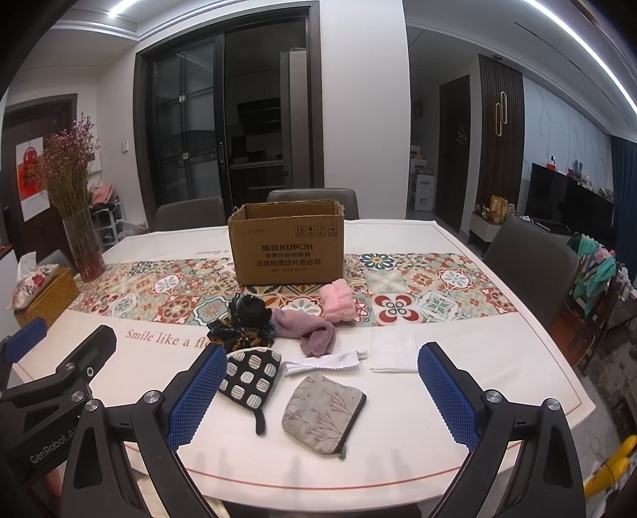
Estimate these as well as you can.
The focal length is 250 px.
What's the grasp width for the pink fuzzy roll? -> 2.2in
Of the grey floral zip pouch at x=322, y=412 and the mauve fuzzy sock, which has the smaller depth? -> the grey floral zip pouch
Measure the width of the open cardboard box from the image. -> 9.2in
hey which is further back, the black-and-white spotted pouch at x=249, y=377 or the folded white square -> the folded white square
